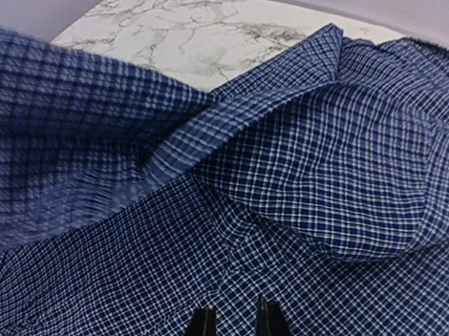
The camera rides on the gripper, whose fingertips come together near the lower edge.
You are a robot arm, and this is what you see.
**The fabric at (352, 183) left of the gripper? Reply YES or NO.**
NO

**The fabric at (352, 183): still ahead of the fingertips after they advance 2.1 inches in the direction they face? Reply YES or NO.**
YES

